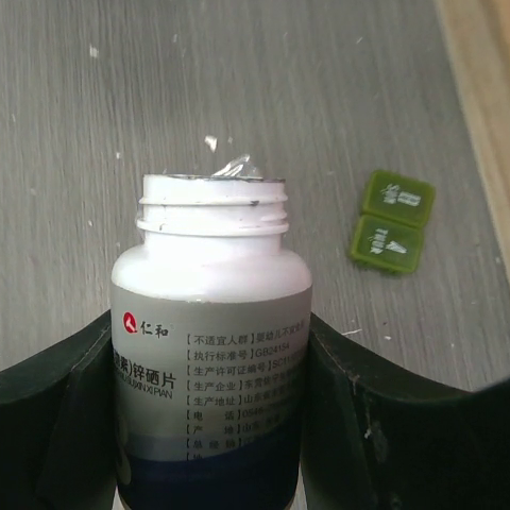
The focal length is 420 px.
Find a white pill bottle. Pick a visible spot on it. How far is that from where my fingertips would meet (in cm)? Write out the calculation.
Where the fingertips would meet: pixel (210, 309), depth: about 14.9 cm
White pill bottle: pixel (211, 300), depth: about 8.5 cm
Forward = object depth - fingertip depth = 8.5 - 14.9 = -6.4 cm
Right of the fingertips: about 0.1 cm
Down from the fingertips: about -1.0 cm
Total distance = sqrt(forward^2 + right^2 + down^2) = sqrt((-6.4)^2 + 0.1^2 + (-1.0)^2) = 6.5 cm
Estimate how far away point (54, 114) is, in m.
0.283
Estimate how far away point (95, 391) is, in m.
0.099
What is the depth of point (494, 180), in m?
0.266
